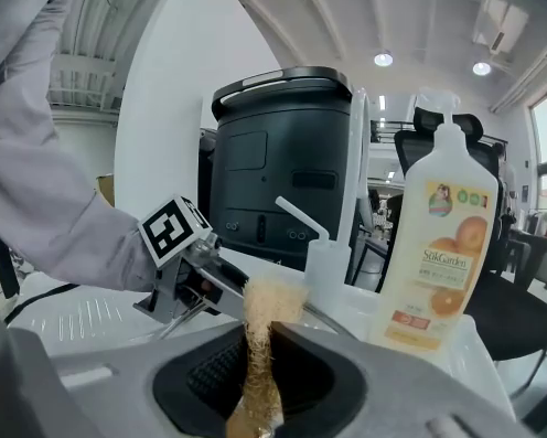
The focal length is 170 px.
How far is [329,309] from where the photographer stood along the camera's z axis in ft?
0.656

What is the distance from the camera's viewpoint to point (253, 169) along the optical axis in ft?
1.748

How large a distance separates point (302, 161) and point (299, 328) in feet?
1.492

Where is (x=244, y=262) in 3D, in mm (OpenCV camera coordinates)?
(-69, 100, 375)

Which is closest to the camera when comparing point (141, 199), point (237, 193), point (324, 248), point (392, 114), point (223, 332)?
point (223, 332)

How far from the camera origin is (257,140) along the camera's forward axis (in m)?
0.519

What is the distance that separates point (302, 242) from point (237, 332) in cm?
42.1

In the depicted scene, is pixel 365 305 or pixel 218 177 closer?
pixel 365 305

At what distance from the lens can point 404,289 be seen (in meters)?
0.141

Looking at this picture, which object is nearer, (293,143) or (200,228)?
(200,228)

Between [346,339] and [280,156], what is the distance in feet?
1.619

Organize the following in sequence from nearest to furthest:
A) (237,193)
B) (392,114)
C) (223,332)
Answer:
(223,332) → (237,193) → (392,114)

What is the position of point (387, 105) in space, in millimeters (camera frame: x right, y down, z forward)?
(3740, -3833, 4436)

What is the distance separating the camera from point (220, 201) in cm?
60.8

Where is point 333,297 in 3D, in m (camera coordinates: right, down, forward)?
(0.080, 0.101, 0.197)

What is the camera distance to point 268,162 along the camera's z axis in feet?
1.669

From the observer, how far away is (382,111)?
472.3 cm

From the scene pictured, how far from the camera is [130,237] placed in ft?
0.533

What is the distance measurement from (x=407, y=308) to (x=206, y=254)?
24.4 cm

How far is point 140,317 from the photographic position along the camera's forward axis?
221 mm

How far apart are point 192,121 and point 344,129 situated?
49.4 centimetres

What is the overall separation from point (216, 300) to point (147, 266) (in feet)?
0.303

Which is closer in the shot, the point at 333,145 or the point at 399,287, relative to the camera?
the point at 399,287
